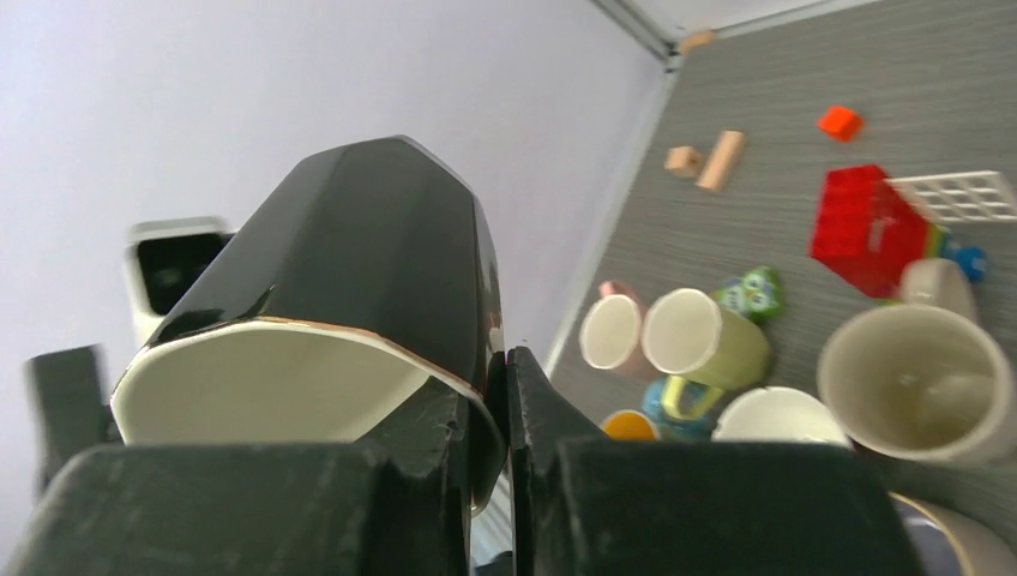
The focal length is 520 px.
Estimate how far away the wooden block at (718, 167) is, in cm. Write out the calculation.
Physical size ≈ 7.7 cm
Edges: (708, 189), (737, 131)
Size in the image = √((737 − 708)² + (189 − 131)²) = 65 px
Depth = focal length × physical size ÷ size in the image = 520 × 7.7 ÷ 65 = 61.6 cm
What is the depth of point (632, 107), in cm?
85.8
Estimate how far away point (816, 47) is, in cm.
59.3
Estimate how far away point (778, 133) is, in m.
0.60
